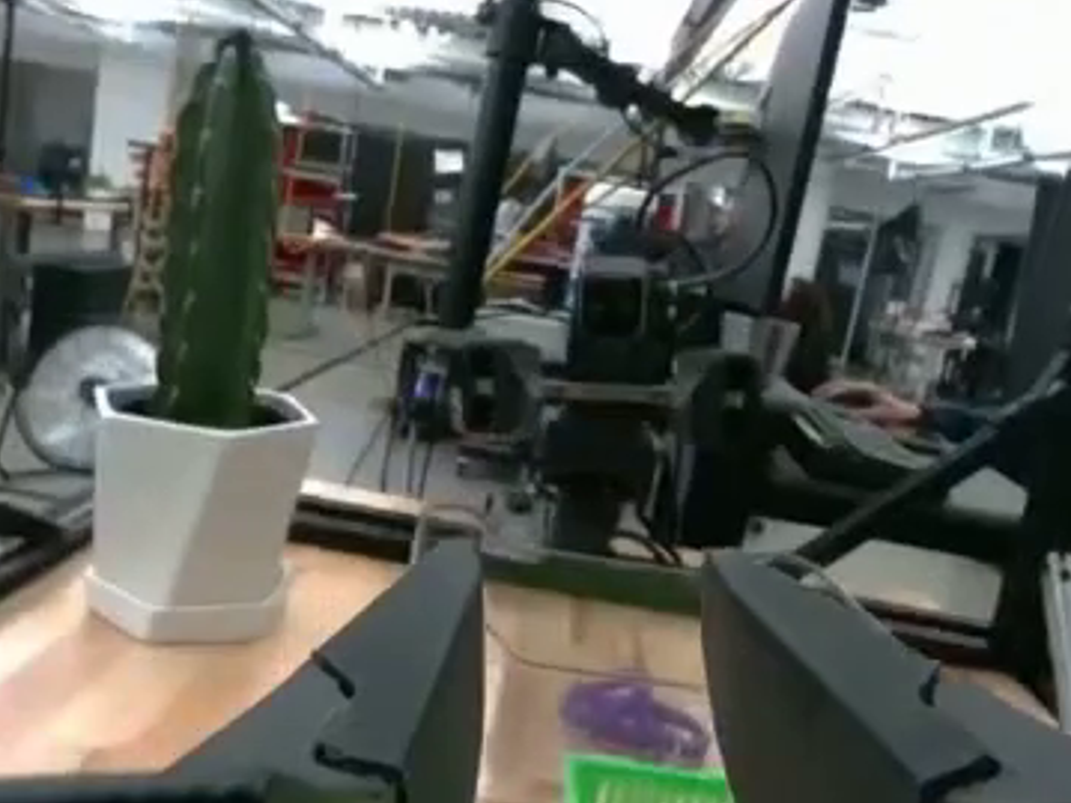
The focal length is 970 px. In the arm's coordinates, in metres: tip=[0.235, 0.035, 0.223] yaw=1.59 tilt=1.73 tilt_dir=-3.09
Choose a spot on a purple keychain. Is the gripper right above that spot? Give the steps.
Purple keychain: pixel (619, 717)
Spot straight below the gripper: below the picture
Offset right in the picture ≈ 0.073 m
Offset up in the picture ≈ 0.359 m
Picture right, in the arm's axes = (cos(yaw), sin(yaw)) = (cos(1.59), sin(1.59)) = (-0.019, 1.000)
Picture up, in the arm's axes = (-sin(yaw), cos(yaw)) = (-1.000, -0.019)
Move = offset right * picture right + offset up * picture up = 0.073 * (-0.019, 1.000) + 0.359 * (-1.000, -0.019) = (-0.360, 0.066) m
Goal = tip + move = (0.235, 0.035) + (-0.360, 0.066) = (-0.125, 0.101) m
Distance to move = sqrt((-0.360)^2 + 0.066^2) = 0.366 m
Lined up (within 0.02 m)? 0.366 >= 0.02, so no
